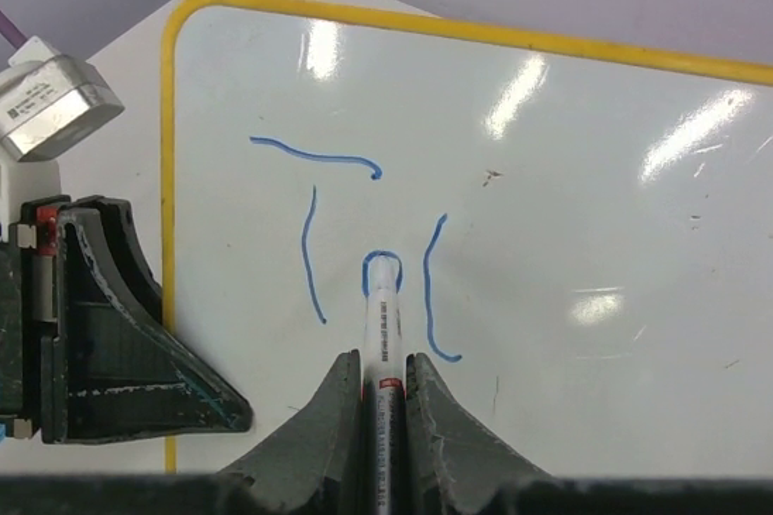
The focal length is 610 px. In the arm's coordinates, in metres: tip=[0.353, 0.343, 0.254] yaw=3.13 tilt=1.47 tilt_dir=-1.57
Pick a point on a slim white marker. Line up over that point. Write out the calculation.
Slim white marker: at (382, 435)
Where the gripper would land: (385, 364)
Gap right in the image ~ 0.001 m
Gap up in the image ~ -0.028 m
Image right, in the arm's axes = (cos(yaw), sin(yaw)) = (cos(3.13), sin(3.13)) = (-1.000, 0.012)
Image up, in the arm's axes = (-sin(yaw), cos(yaw)) = (-0.012, -1.000)
Move = gap right * image right + gap up * image up = 0.001 * (-1.000, 0.012) + (-0.028) * (-0.012, -1.000) = (-0.001, 0.028) m
Goal = tip + move = (0.353, 0.343) + (-0.001, 0.028) = (0.352, 0.371) m
Length of the move = sqrt((-0.001)**2 + 0.028**2) = 0.028 m
Lined up to begin with (within 0.02 m)? 0.028 >= 0.02, so no
